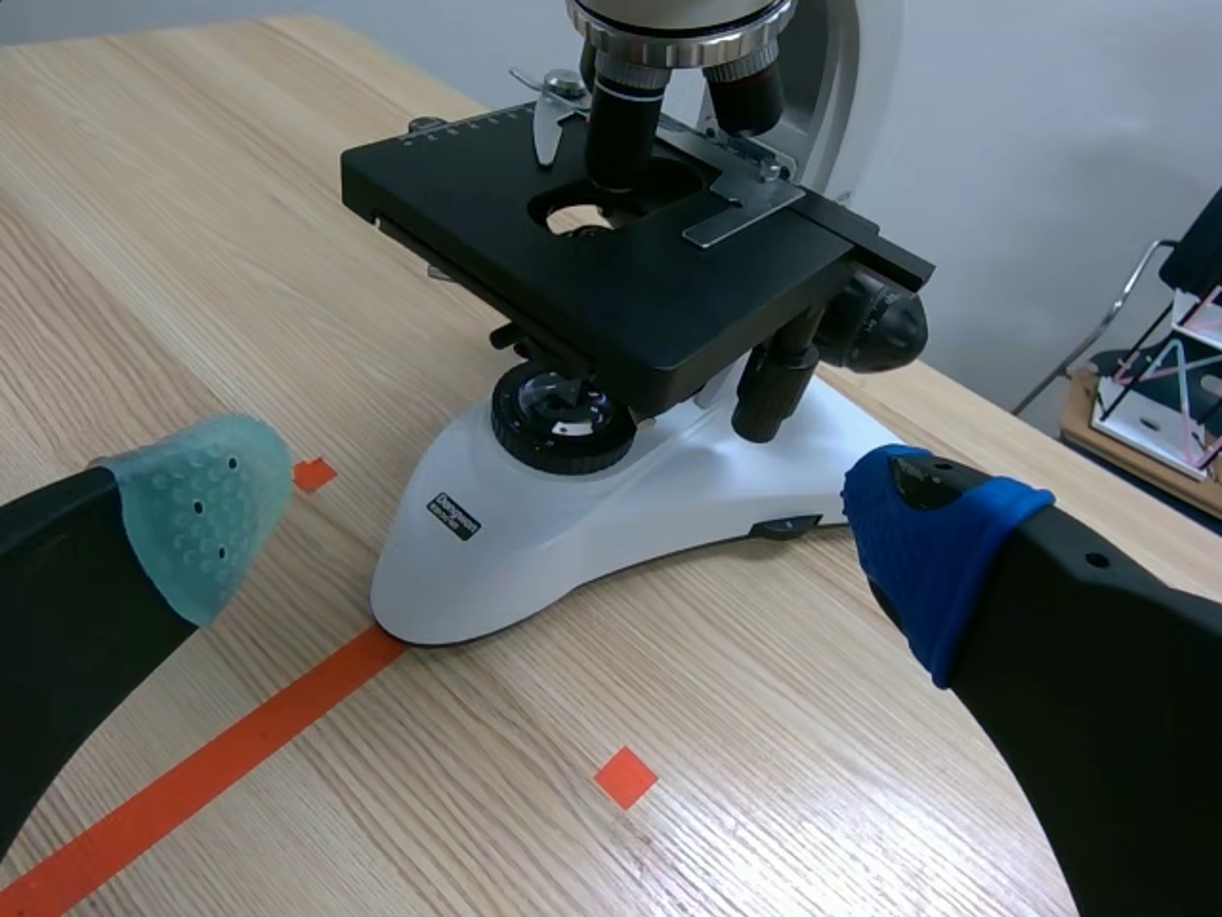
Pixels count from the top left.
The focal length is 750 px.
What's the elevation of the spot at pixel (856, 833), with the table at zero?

0.0 inches

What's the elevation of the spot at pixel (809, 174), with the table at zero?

7.2 inches

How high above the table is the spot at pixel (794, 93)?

8.0 inches

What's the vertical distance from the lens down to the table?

11.9 inches

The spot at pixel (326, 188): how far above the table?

0.0 inches

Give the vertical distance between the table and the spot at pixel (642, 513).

2.1 inches

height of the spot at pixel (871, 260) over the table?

7.1 inches

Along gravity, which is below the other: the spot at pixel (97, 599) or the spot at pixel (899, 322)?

The spot at pixel (899, 322)

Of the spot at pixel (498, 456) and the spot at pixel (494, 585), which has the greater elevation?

The spot at pixel (498, 456)

